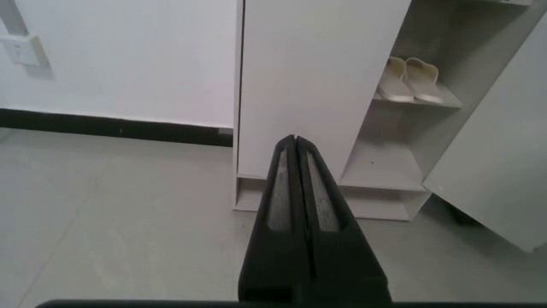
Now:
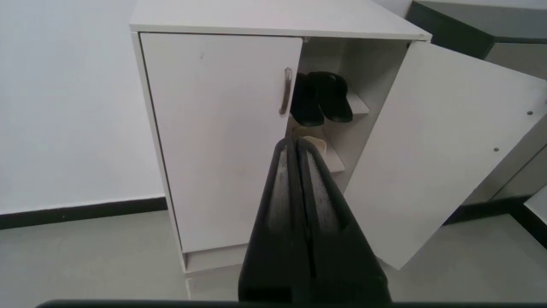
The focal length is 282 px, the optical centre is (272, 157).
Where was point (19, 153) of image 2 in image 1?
[89, 40]
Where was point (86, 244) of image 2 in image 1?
[137, 161]
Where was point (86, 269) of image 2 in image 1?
[132, 184]
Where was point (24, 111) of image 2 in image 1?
out of view
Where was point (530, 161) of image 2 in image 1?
out of view
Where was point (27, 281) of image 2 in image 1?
[75, 183]
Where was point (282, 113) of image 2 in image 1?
out of view
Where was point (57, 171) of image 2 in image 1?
[122, 71]
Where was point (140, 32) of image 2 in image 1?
out of view
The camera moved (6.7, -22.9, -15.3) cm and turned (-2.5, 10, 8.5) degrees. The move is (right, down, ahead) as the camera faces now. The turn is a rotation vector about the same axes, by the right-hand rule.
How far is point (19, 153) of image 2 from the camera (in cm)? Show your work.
In image 1: (89, 40)
Lens distortion: small
Without the rotation = (89, 40) rotated by (2.5, -10, -8.5) degrees = (-16, 43)
Parallax in y = 43 - 153 = -110 px
Pixels from centre = 43 - 157 = -114 px
Depth = (focal length * move down - pixels from centre * move ahead) / parallax = (282 * (-22.9) - (-114) * (-15.3)) / (-110) = (-6457.8 - 1744.2) / (-110) = -8202 / (-110) = 74.6 cm
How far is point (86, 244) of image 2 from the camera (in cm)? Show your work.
In image 1: (137, 161)
Lens distortion: small
Without the rotation = (137, 161) rotated by (2.5, -10, -8.5) degrees = (72, 174)
Parallax in y = 174 - 244 = -70 px
Pixels from centre = 174 - 157 = 17 px
Depth = (focal length * move down - pixels from centre * move ahead) / parallax = (282 * (-22.9) - 17 * (-15.3)) / (-70) = (-6457.8 - (-260.1)) / (-70) = -6197.7 / (-70) = 88.5 cm
